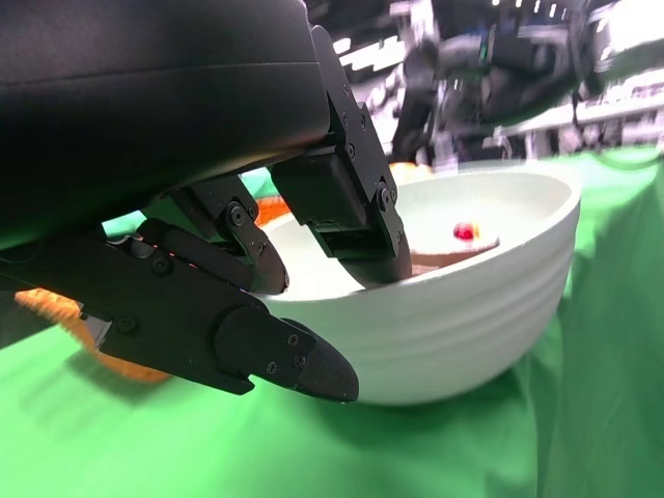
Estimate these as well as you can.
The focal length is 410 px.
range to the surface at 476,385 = 18.9 cm
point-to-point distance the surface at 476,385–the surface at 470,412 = 2.7 cm
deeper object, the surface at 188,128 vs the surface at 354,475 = the surface at 354,475
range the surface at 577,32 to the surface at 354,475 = 38.8 cm
